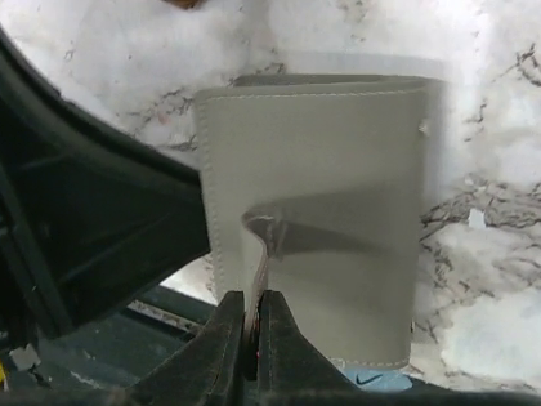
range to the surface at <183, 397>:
0.074 metres
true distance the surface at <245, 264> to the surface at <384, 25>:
0.096 metres
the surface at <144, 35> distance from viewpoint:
0.229 metres
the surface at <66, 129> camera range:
0.151 metres
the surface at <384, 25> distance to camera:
0.172 metres
